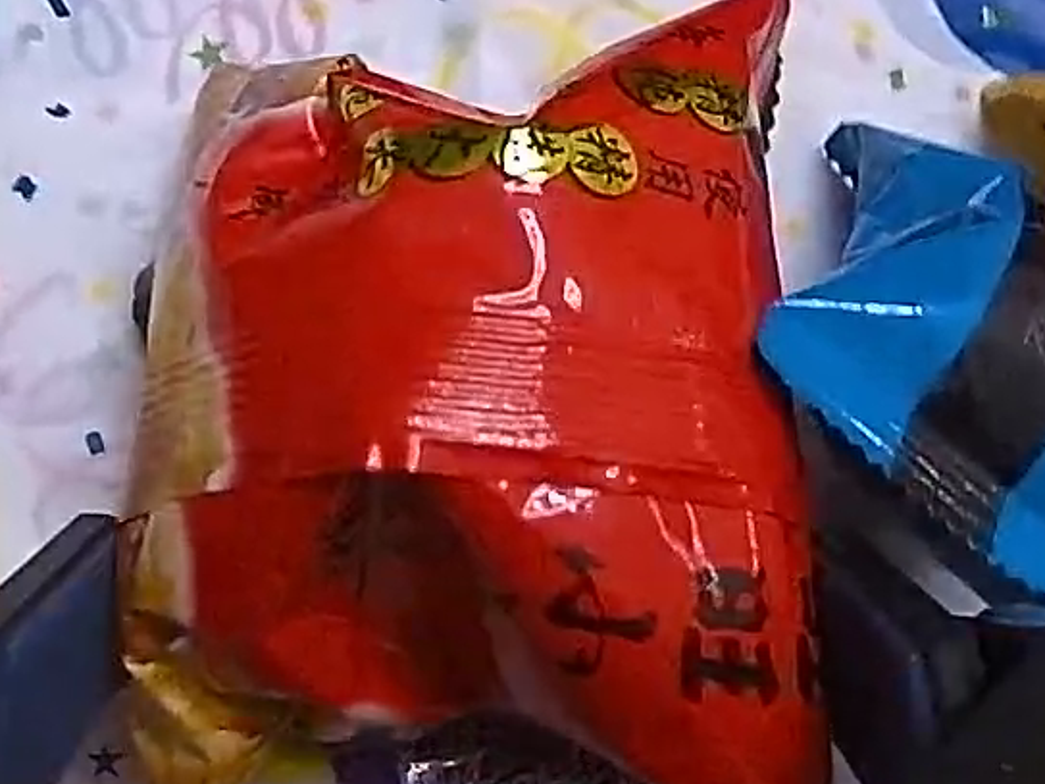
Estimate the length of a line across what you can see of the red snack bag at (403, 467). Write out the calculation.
Physical size ≈ 6.2 cm
Edge pixels: (132, 487), (794, 440)
Size in the image = √((794 - 132)² + (487 - 440)²) = 664 px
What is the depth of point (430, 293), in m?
0.124
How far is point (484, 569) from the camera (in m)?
0.119
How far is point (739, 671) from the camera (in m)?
0.118
